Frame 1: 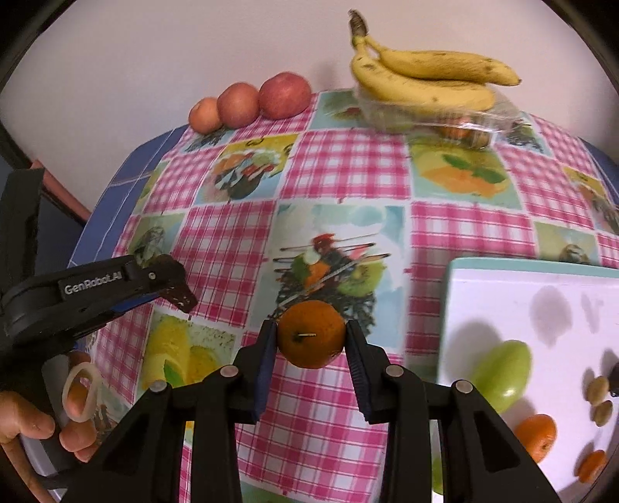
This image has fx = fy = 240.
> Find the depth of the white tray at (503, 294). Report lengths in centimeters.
About 13.3cm
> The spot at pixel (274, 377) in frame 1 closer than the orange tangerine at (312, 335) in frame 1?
No
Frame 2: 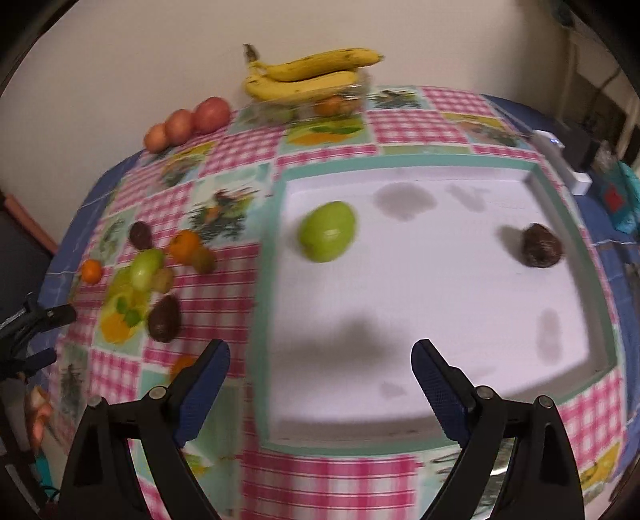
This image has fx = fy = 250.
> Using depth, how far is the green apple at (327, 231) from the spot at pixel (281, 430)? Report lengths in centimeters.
About 14.3cm
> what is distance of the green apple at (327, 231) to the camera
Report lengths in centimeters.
About 16.9cm
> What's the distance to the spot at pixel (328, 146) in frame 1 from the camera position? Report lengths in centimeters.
About 24.2cm
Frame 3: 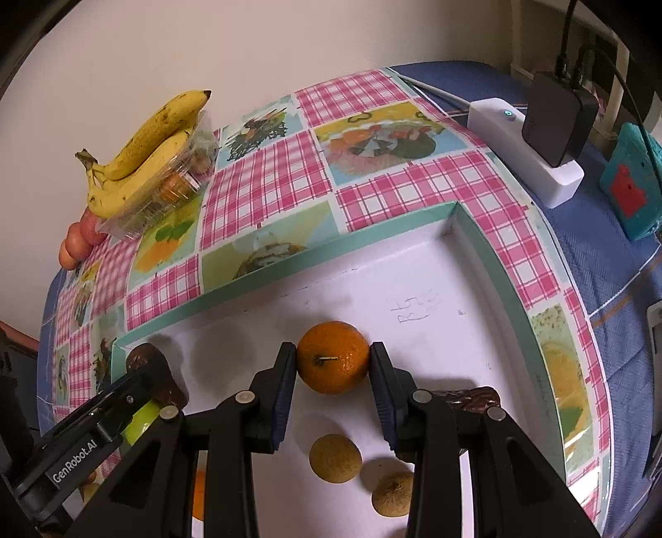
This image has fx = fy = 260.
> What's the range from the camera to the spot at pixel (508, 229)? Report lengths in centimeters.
About 13.3cm
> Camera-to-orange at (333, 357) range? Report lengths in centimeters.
About 10.7cm
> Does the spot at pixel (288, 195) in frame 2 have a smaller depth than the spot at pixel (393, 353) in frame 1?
No
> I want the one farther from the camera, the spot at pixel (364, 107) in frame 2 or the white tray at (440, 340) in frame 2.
The spot at pixel (364, 107) in frame 2
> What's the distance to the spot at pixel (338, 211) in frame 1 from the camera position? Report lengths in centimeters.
About 20.1cm
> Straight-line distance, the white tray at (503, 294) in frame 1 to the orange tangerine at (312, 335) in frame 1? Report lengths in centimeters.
About 14.8cm
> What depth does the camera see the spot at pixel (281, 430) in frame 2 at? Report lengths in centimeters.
About 14.3cm
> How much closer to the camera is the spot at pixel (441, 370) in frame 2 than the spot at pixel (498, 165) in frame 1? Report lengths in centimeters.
9.7cm
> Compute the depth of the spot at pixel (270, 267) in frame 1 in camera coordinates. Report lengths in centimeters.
About 19.9cm
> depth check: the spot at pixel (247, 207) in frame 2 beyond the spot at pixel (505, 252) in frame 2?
Yes
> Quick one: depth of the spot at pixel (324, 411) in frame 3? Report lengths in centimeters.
About 12.8cm
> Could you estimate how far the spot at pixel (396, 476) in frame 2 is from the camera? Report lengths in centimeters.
About 11.4cm
